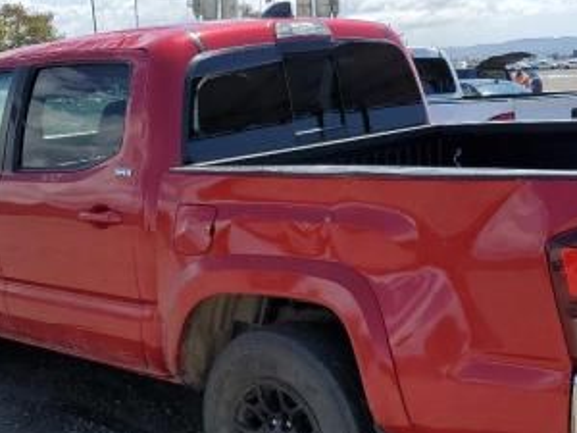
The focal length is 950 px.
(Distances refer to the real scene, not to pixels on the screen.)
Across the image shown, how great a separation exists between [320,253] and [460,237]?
554 millimetres

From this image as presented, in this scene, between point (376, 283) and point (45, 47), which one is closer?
point (376, 283)

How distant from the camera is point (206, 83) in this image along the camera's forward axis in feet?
13.2

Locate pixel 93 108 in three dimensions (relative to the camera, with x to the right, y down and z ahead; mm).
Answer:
(-842, -461, 4186)

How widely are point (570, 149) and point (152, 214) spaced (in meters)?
1.98

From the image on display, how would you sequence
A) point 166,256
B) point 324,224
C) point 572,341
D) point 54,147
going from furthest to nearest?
point 54,147, point 166,256, point 324,224, point 572,341

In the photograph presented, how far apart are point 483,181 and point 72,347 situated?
241 centimetres

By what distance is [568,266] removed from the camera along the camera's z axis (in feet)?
8.32

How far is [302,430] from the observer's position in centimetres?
342

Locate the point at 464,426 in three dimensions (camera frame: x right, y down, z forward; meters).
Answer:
(0.54, 0.64, 2.84)

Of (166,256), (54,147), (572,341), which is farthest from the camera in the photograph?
(54,147)

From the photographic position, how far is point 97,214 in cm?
402

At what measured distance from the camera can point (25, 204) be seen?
4.39 m

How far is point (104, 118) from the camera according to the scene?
4101 millimetres

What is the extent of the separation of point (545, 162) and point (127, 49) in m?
1.98

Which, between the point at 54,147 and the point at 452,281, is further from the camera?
the point at 54,147

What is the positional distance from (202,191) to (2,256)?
1537 millimetres

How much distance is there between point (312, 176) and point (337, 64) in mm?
1635

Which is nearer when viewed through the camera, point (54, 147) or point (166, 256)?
point (166, 256)

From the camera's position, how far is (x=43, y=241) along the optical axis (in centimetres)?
433

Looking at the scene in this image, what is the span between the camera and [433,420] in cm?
290

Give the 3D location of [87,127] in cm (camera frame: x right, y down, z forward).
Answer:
(-86, -38, 417)

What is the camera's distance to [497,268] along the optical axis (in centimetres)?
268
